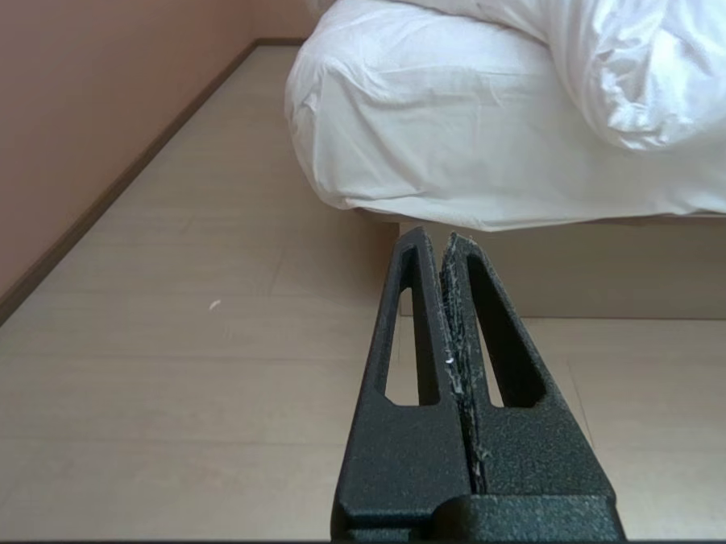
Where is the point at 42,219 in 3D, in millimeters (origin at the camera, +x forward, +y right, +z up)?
(1301, -767, 126)

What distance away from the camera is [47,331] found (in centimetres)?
114.8

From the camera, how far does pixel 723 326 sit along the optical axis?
3.413 feet

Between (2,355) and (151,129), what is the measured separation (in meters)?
0.947

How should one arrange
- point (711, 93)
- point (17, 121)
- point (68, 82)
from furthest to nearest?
point (68, 82) → point (17, 121) → point (711, 93)

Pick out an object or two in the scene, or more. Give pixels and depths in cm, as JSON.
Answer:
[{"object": "duvet", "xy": [659, 69], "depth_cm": 59.9}]

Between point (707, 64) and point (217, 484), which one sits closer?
point (707, 64)

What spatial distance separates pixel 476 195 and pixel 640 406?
0.487 m

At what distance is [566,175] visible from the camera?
2.694ft

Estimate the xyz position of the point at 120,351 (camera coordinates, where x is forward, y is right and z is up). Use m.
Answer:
(1.090, -0.490, -0.161)

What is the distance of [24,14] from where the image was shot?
1236mm

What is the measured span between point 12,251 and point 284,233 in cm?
60.4

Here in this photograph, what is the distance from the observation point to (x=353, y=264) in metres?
1.279

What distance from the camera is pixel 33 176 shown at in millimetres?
1275

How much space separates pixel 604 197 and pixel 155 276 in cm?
100.8

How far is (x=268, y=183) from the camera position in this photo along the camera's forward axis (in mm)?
1629

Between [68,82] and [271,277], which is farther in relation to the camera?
[68,82]

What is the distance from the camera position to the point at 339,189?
90.5 cm
